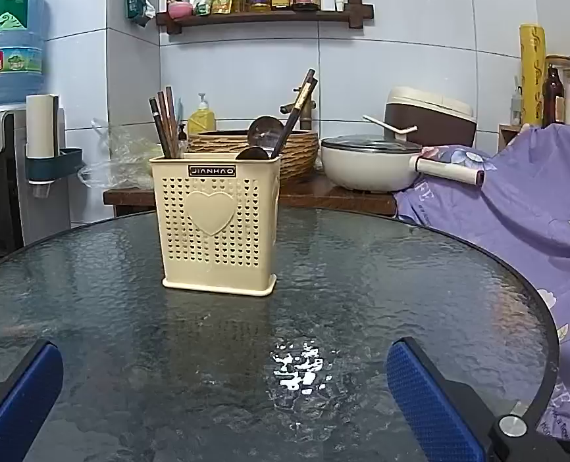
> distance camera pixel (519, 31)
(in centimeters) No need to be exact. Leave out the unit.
111
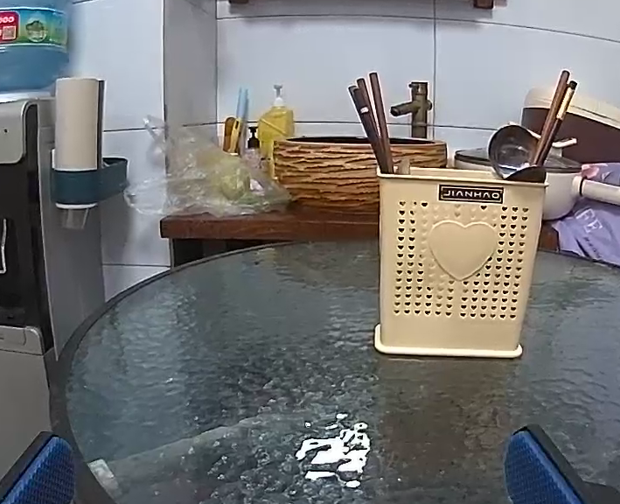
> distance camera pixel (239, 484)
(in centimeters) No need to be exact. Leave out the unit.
29
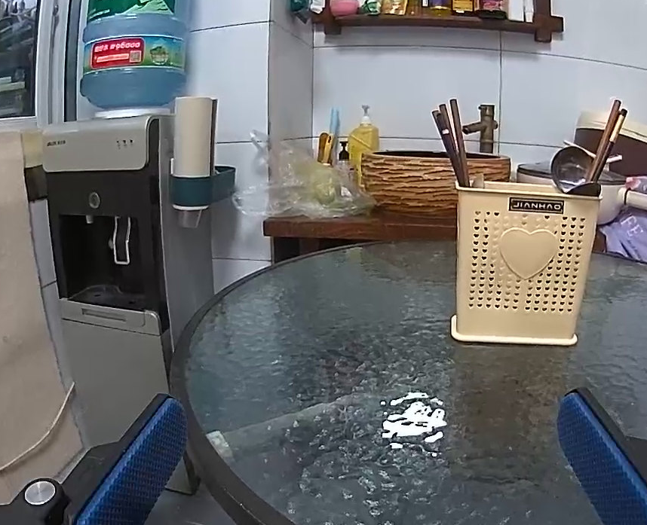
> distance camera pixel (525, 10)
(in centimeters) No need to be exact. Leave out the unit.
114
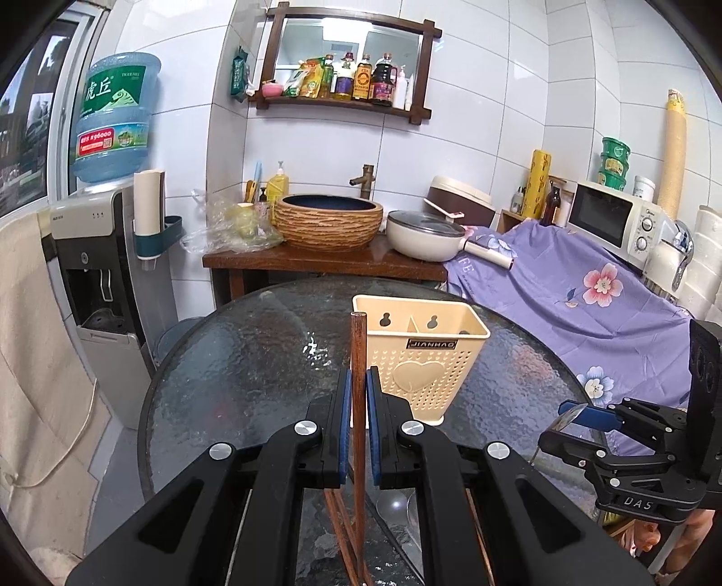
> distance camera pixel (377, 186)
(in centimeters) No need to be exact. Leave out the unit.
116
